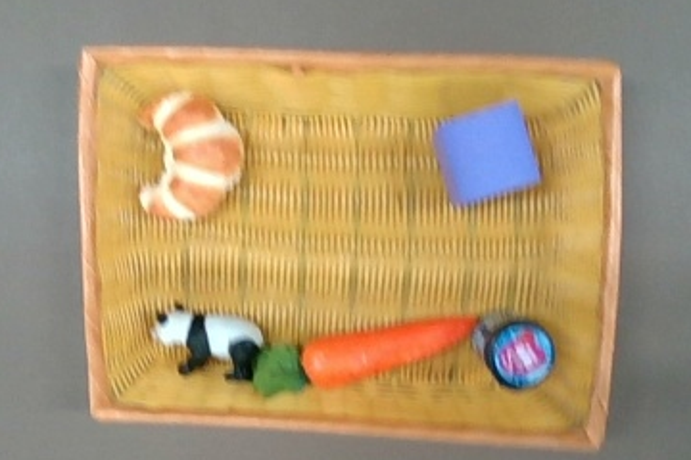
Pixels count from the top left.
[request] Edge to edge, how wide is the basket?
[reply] Measured across, the basket comes to 27.6 cm.
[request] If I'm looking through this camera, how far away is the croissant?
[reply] Relative to the camera, the croissant sits at a depth of 55.3 cm.
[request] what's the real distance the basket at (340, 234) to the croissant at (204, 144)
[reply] Taking depth into account, the basket at (340, 234) and the croissant at (204, 144) are 13.1 cm apart.
